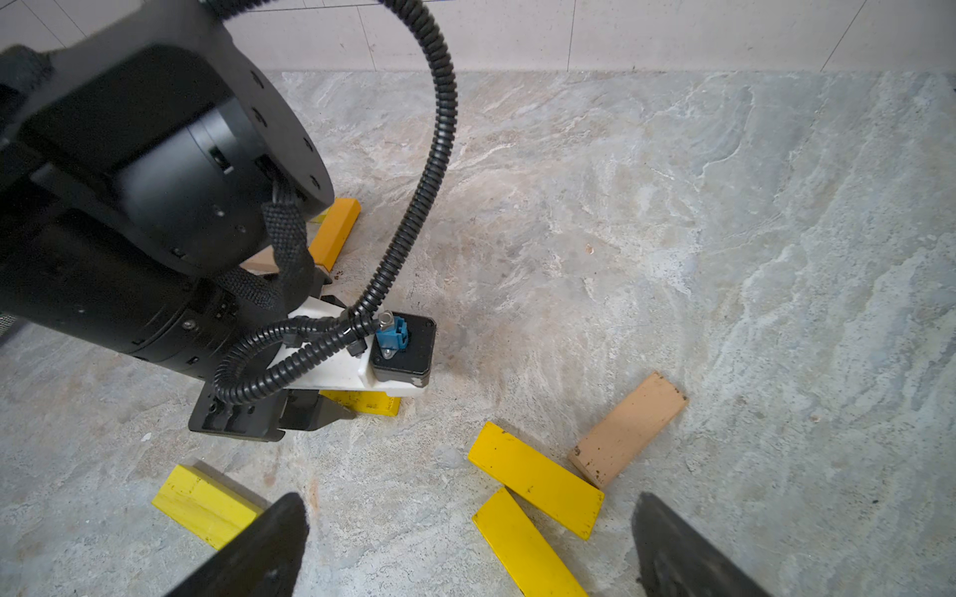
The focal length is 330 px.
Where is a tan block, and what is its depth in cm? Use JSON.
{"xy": [628, 430], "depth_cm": 23.6}
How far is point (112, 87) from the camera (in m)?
0.09
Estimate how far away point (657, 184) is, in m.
0.35
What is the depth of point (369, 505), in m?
0.25
